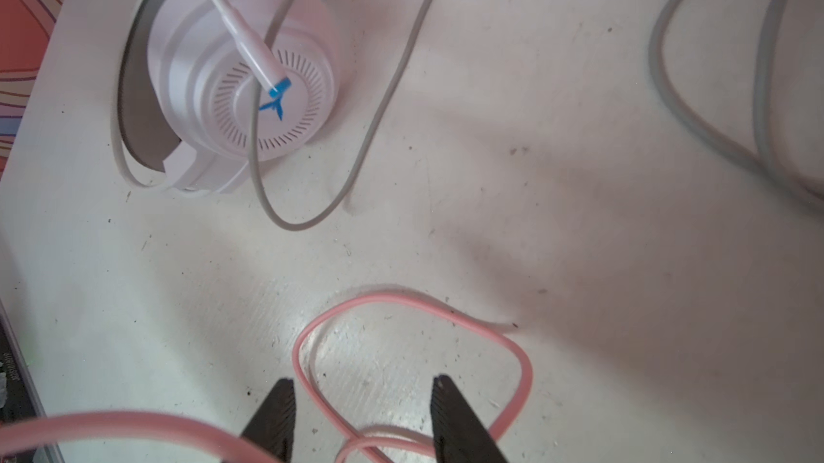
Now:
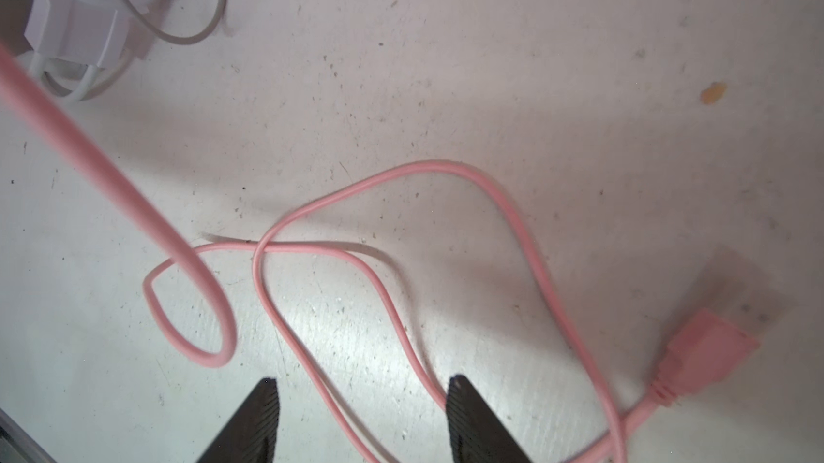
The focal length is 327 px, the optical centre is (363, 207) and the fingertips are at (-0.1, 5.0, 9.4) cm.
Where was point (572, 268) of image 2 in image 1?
out of view
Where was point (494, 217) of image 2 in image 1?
out of view
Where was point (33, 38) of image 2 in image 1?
[170, 170]
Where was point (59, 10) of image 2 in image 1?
[201, 162]
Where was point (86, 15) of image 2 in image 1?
[223, 164]
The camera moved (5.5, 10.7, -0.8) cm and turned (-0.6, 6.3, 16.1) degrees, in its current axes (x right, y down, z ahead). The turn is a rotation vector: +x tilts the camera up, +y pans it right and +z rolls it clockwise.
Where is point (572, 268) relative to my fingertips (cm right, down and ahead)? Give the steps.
In image 1: out of view, so can't triangulate
Estimated depth ≈ 13.2 cm
Right of the camera ≈ 8.5 cm
Down from the camera ≈ 2.3 cm
Offset = (right, down, depth) - fingertips = (8.5, 2.3, 13.2) - (-0.1, 5.0, 9.4) = (8.6, -2.7, 3.8) cm
Between the fingers? no
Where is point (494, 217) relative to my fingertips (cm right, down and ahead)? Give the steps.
In image 1: out of view, so can't triangulate
Estimated depth ≈ 14.4 cm
Right of the camera = (x - centre x) * depth / focal length = (494 - 363) * 14.4 / 327 = 5.8 cm
Down from the camera = (y - centre y) * depth / focal length = (217 - 207) * 14.4 / 327 = 0.4 cm
Offset = (right, down, depth) - fingertips = (5.8, 0.4, 14.4) - (-0.1, 5.0, 9.4) = (5.9, -4.6, 5.0) cm
Between the fingers? no
